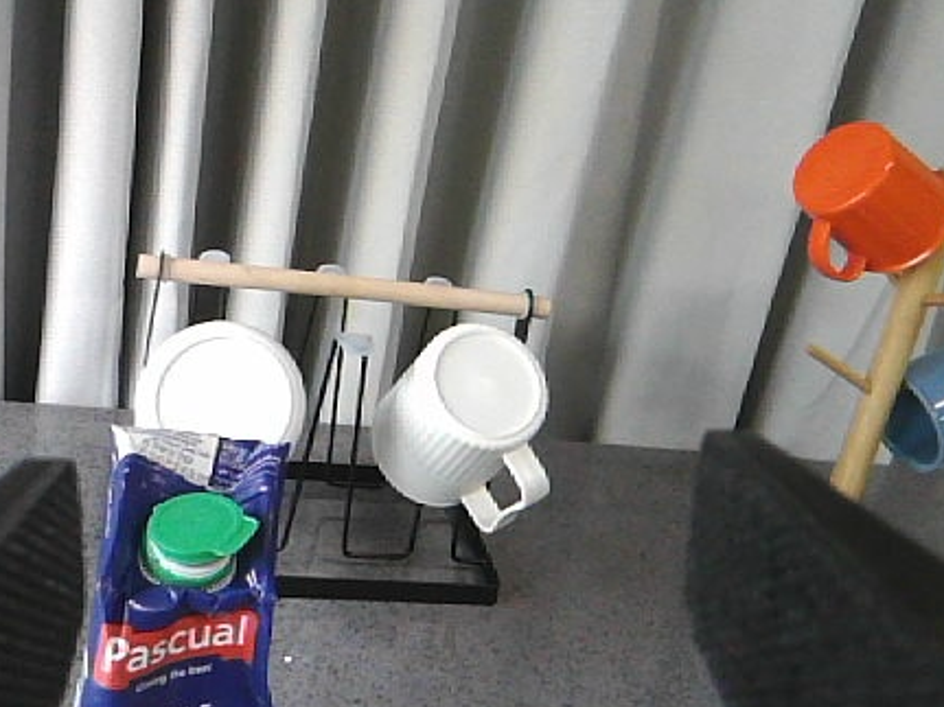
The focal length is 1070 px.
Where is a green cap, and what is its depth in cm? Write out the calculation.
Position in the image: (198, 535)
Endpoints: (142, 533), (246, 546)
Span in pixels = √((246 - 142)² + (546 - 533)²) = 105 px
Actual span ≈ 3.4 cm
Depth = focal length · actual span / span in pixels = 1070 · 3.4 / 105 = 34.6 cm
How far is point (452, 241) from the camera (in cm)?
84.8
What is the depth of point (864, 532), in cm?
8.7
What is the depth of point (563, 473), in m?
0.82
